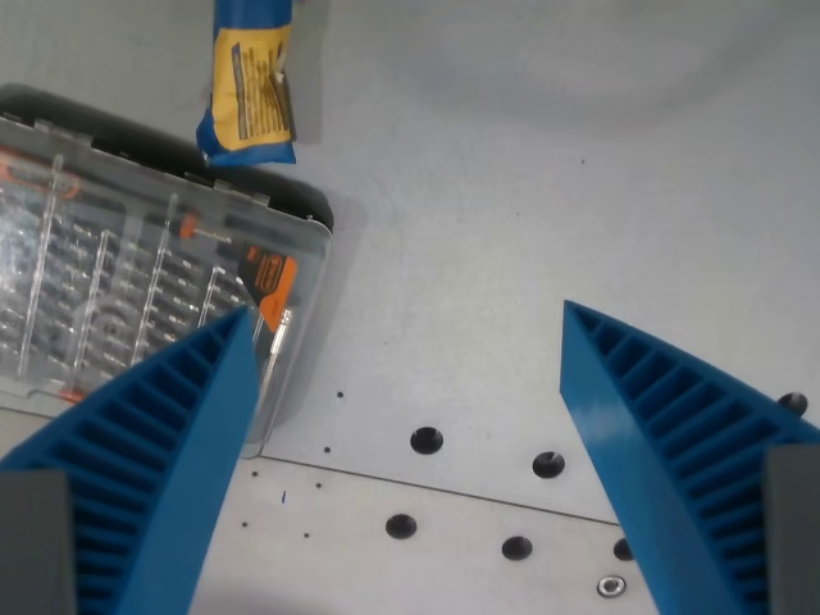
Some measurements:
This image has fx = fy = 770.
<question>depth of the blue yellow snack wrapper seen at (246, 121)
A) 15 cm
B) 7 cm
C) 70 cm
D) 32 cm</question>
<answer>D</answer>
